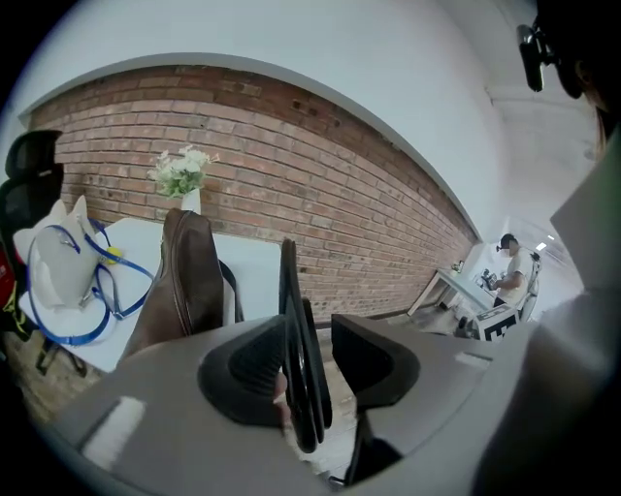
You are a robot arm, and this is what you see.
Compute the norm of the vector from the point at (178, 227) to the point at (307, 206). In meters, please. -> 0.533
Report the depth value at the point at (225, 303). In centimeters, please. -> 29.7
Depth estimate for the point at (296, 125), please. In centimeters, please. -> 49.3
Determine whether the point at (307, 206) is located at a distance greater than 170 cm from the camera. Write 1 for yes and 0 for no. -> 0
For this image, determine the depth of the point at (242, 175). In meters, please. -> 0.526
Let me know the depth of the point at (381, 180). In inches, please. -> 28.1
